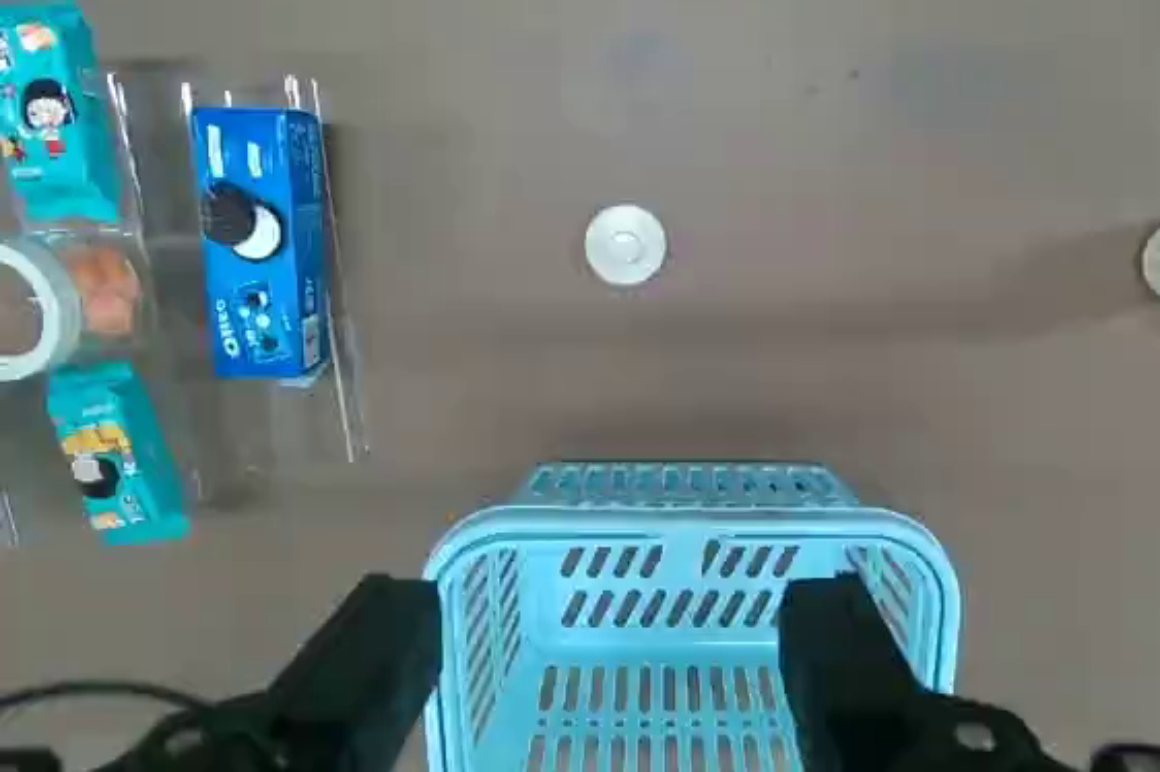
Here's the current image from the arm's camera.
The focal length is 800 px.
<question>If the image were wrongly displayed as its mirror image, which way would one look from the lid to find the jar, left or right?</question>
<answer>Right</answer>
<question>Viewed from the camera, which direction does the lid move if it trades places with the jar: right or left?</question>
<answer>Left</answer>
